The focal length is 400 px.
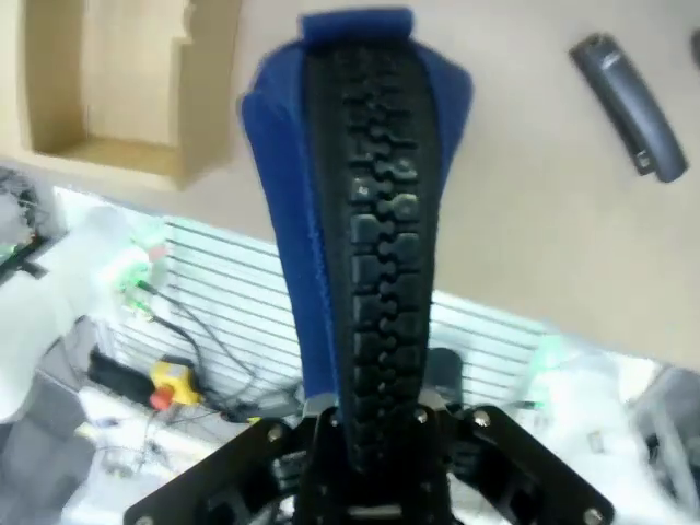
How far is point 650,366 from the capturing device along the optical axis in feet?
1.665

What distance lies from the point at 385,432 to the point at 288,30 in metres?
0.289

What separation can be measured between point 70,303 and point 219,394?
372 millimetres

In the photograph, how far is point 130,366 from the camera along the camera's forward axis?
0.770 m

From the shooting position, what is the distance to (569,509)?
2.83 inches

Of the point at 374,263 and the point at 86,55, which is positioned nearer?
the point at 374,263

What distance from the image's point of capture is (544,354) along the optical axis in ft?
1.733

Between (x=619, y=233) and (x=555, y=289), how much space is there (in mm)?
81

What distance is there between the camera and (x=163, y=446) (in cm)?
71.4

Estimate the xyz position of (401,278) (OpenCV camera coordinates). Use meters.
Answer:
(0.010, 0.002, 0.075)

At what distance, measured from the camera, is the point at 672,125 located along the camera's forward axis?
9.06 inches

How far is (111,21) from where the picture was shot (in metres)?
0.270

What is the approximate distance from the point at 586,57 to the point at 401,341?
25.4cm

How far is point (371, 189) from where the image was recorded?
0.071m

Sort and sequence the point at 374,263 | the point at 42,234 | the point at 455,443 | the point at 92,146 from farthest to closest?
the point at 42,234, the point at 92,146, the point at 455,443, the point at 374,263

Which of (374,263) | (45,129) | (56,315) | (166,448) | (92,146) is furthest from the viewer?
(166,448)

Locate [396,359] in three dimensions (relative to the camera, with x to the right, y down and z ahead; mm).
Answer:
(10, 19, 80)

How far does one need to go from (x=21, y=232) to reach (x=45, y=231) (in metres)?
0.210

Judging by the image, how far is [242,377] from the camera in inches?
27.43

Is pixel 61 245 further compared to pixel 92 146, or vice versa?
pixel 61 245

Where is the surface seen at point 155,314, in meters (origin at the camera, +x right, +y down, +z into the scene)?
(-0.331, 0.075, 0.611)

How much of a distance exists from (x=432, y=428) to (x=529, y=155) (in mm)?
251
